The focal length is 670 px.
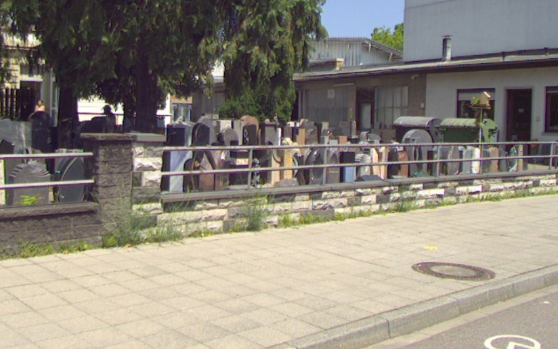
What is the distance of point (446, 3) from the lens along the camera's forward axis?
116 feet

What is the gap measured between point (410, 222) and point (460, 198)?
9.07ft

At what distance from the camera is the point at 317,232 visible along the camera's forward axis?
27.7ft

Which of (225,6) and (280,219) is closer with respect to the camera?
(280,219)

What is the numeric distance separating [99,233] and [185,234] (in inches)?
44.0

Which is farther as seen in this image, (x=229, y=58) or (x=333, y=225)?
(x=229, y=58)

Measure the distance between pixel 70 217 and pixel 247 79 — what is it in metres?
8.10

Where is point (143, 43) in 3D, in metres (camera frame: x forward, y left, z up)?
(12.04, 2.49, 2.31)

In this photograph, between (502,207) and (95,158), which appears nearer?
(95,158)

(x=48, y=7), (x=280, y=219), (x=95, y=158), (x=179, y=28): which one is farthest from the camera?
(x=179, y=28)

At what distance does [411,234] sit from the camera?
879cm

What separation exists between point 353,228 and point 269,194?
1.19 meters

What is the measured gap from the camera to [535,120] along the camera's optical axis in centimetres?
2420

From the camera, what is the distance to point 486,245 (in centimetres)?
841

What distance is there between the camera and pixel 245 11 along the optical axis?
11.6 metres

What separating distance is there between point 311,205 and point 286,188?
0.53 m

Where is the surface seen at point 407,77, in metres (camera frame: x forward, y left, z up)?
(28.77, -5.26, 3.90)

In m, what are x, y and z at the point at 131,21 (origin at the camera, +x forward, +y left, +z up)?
(11.38, 2.58, 2.56)

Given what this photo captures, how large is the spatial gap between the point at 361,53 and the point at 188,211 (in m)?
42.7

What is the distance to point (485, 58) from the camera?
91.7 ft

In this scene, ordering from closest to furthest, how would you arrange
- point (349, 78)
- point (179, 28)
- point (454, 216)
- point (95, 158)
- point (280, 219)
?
1. point (95, 158)
2. point (280, 219)
3. point (454, 216)
4. point (179, 28)
5. point (349, 78)

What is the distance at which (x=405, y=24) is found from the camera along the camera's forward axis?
36155mm

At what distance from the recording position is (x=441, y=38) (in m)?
35.5
